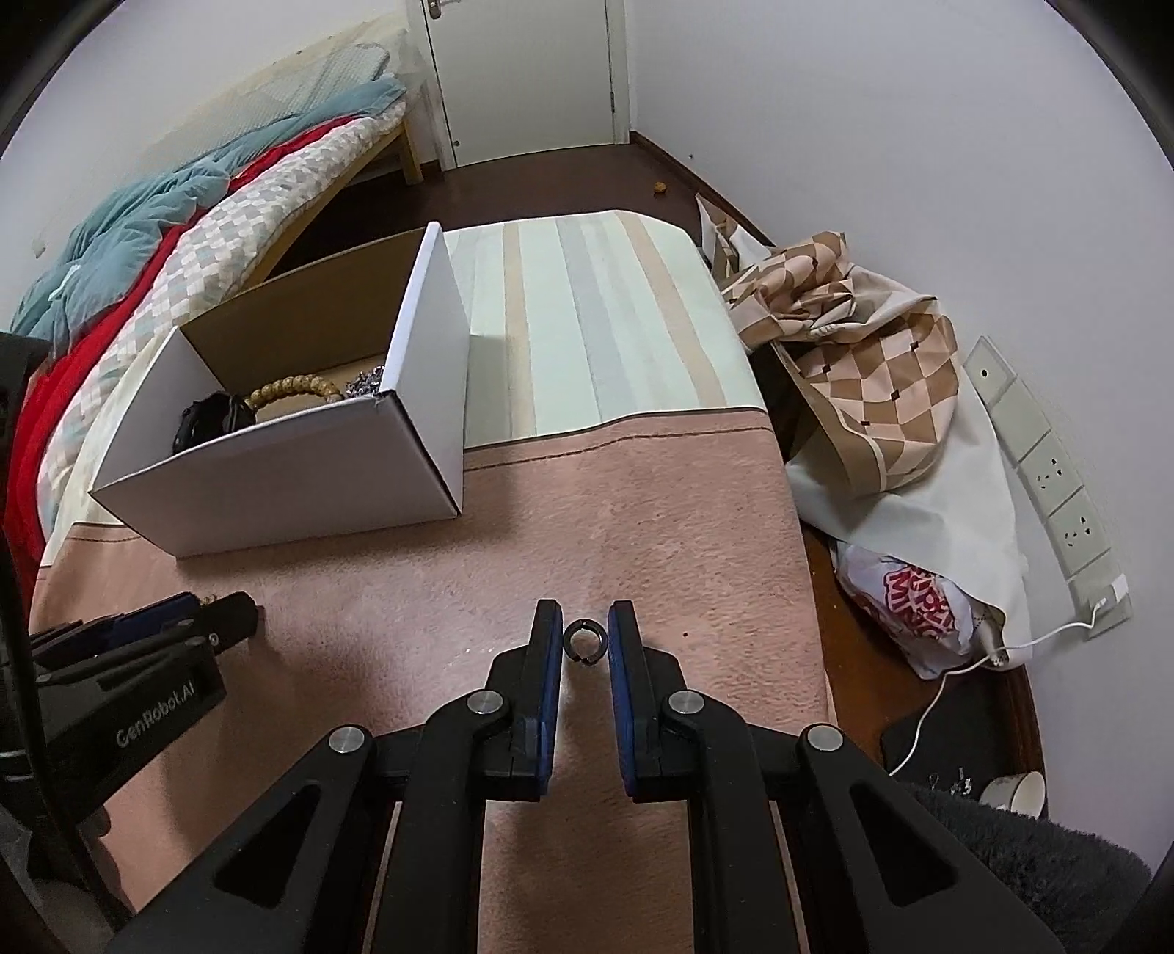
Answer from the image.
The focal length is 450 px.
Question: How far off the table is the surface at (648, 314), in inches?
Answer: It's 0.0 inches up.

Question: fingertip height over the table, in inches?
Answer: The tips are 0.8 inches up.

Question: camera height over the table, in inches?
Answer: The camera is at 5.9 inches.

